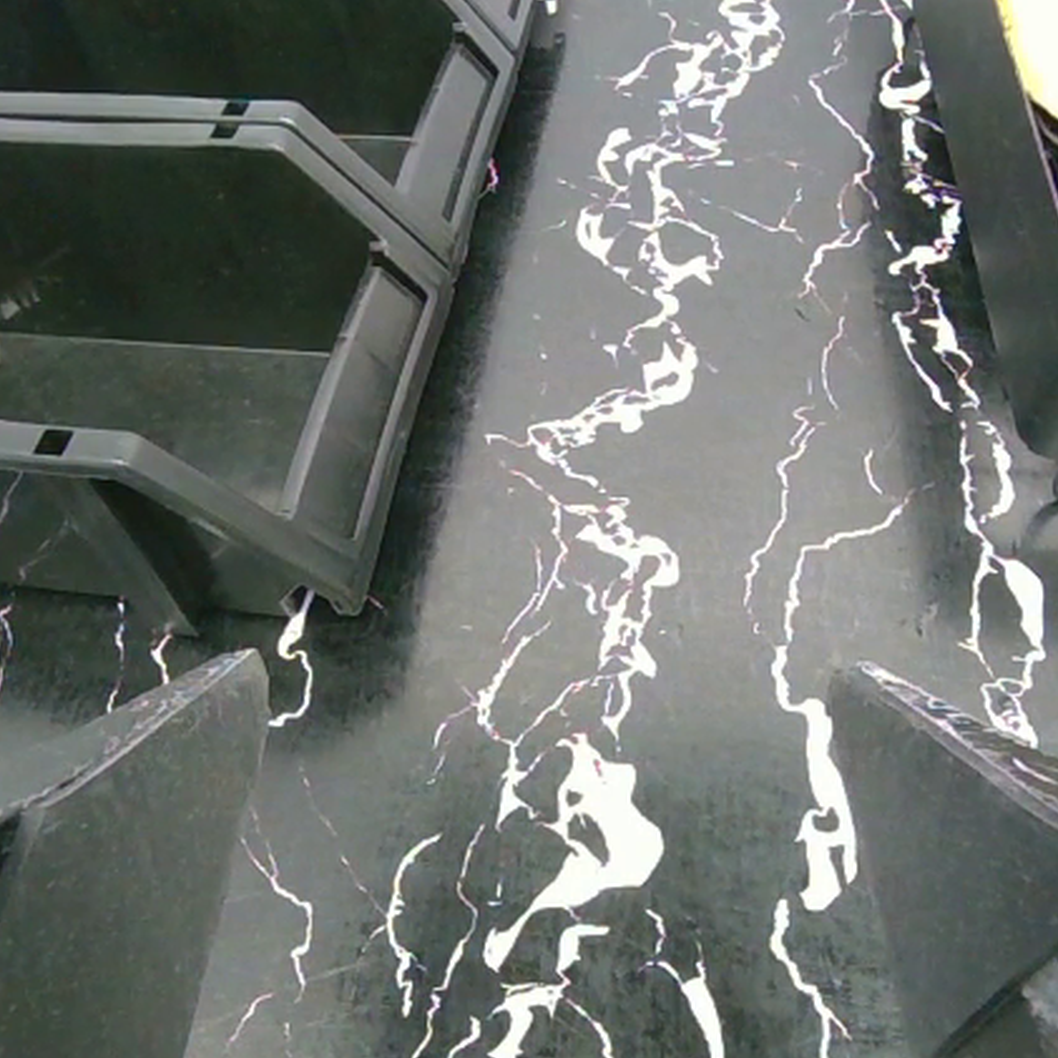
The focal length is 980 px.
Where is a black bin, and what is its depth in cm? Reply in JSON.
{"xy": [71, 355], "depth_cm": 33.2}
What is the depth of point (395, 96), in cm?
37.7
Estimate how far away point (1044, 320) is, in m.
0.250
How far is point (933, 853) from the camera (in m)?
0.109
